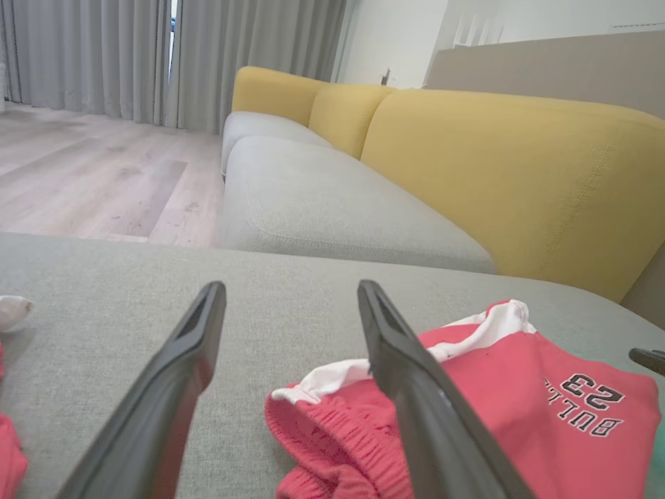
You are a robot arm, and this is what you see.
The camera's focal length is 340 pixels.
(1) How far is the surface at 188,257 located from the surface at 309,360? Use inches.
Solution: 7.6 in
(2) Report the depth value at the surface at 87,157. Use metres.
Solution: 1.796 m
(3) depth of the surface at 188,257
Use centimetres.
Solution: 36.2 cm
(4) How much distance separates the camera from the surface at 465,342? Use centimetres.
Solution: 28.2 cm
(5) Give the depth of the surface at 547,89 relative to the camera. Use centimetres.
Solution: 117.0 cm
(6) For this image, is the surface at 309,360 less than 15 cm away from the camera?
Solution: no
